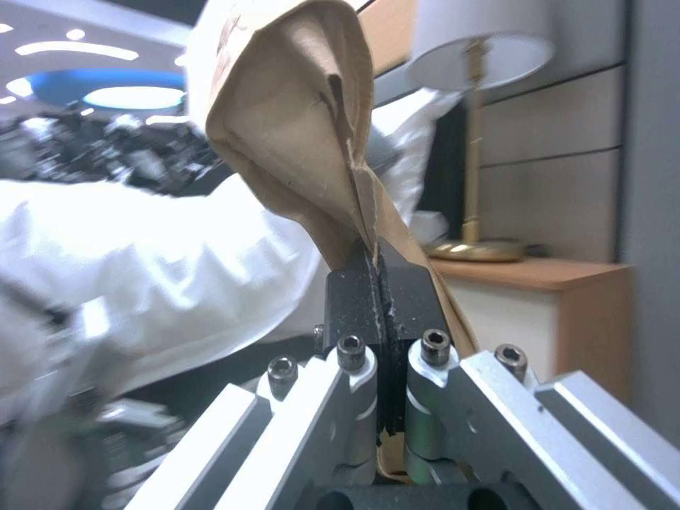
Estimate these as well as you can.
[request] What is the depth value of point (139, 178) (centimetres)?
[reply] 90.5 cm
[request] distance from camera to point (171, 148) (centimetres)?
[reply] 109.4 cm
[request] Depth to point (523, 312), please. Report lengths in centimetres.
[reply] 57.3 cm
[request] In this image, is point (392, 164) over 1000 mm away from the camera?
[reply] no
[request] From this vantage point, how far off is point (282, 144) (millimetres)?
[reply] 134 mm
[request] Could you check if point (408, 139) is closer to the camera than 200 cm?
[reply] yes
